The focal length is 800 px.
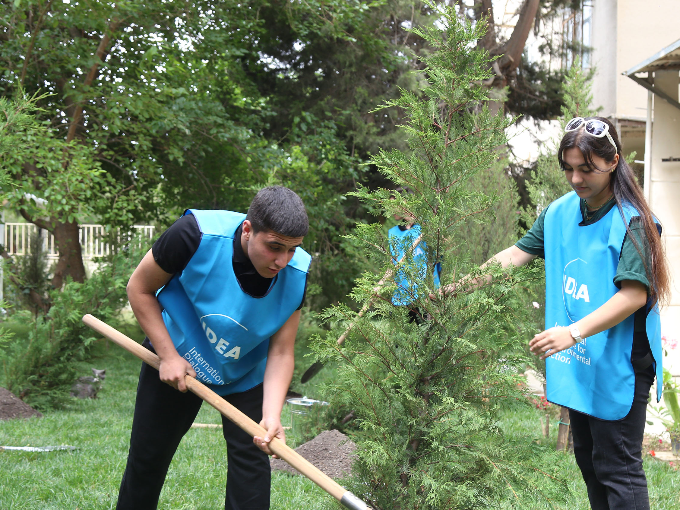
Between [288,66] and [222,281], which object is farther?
[288,66]

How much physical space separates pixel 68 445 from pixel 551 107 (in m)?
12.0

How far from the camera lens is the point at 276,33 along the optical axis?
15.1m

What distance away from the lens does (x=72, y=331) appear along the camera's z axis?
8.55 meters

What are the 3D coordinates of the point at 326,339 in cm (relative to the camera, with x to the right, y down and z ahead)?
(-6, 36, 342)

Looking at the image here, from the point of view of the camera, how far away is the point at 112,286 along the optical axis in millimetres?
9034

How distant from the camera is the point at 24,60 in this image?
10323 mm

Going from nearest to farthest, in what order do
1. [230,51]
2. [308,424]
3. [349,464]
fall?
[349,464]
[308,424]
[230,51]

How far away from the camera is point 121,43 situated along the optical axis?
11.9 meters

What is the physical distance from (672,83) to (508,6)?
9021mm

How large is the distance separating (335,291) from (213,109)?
4.33 metres

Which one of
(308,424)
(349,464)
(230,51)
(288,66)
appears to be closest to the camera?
(349,464)

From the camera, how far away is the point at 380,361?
3.42m

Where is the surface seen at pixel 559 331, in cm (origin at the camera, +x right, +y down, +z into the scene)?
(84, 29, 304)

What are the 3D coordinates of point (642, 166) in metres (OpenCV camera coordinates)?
(5.01, -1.45, 13.25)

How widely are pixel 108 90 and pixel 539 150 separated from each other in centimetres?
620

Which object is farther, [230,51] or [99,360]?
[230,51]

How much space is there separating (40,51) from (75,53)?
434 mm

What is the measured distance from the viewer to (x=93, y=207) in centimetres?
1079

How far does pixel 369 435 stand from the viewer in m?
3.37

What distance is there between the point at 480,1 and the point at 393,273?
1264 cm

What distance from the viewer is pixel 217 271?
10.5 feet

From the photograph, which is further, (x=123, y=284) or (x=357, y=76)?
(x=357, y=76)
